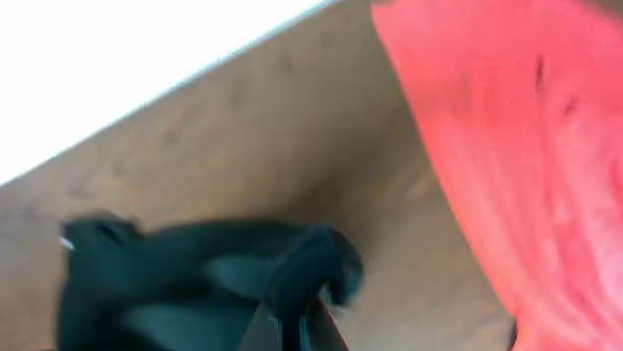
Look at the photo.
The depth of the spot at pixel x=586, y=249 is 0.388 metres.
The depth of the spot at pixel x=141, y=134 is 0.632 metres.
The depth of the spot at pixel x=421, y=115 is 0.493 metres.
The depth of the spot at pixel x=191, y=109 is 0.616 metres.
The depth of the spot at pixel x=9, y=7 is 0.427 metres.
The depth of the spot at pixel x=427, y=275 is 0.433 metres.
